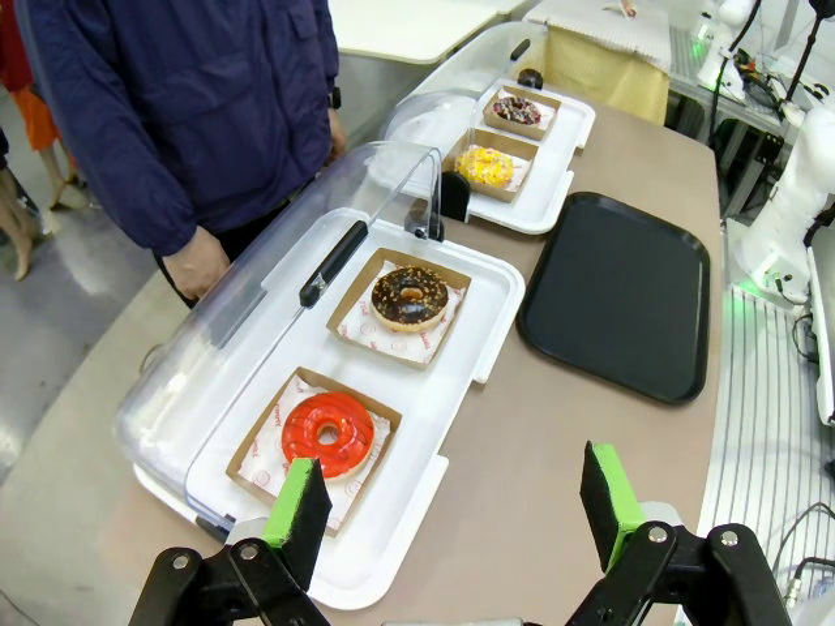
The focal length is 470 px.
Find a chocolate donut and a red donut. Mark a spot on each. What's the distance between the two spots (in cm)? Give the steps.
Chocolate donut: pixel (410, 296), depth ≈ 57.4 cm
Red donut: pixel (326, 411), depth ≈ 47.8 cm
Gap in the image plane ≈ 15.0 cm
Depth gap = 57.4 - 47.8 = 9.6 cm
Distance = √(gap in the image plane² + depth gap²) = √(15.0² + 9.6²) = 17.8 cm
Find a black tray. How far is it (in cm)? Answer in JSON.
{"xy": [616, 307], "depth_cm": 61.2}
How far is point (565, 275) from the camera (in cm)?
64.1
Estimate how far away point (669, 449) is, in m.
0.491
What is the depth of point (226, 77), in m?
0.521
